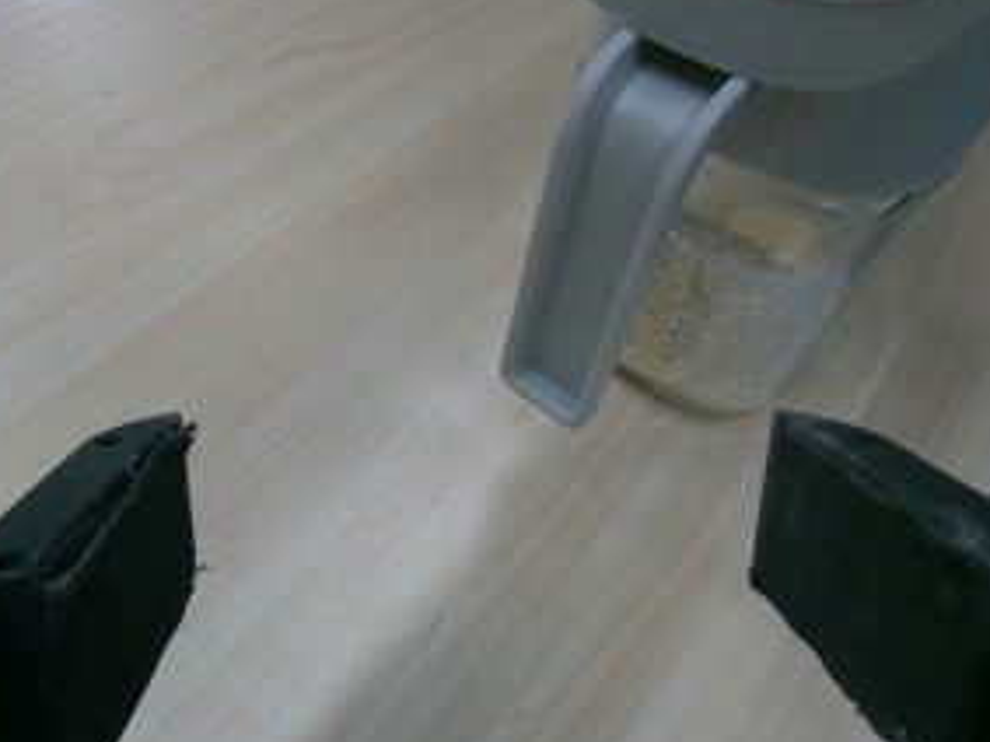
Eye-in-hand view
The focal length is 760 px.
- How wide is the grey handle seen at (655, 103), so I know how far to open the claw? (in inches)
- about 0.9 in
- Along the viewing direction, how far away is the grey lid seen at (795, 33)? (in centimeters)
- about 10.2 cm
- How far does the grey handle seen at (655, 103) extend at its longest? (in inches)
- about 2.7 in
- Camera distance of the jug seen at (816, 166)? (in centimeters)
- about 13.0 cm
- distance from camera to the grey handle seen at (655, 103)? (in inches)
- about 4.6 in
